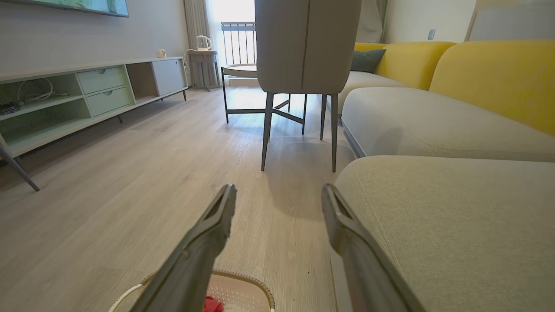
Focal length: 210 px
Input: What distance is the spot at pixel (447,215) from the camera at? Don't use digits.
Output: thirty-two centimetres
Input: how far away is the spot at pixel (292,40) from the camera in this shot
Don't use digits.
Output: eighty-four centimetres
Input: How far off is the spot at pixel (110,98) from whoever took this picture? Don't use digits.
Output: one hundred fifty-eight centimetres
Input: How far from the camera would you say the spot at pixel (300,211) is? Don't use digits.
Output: eighty-five centimetres
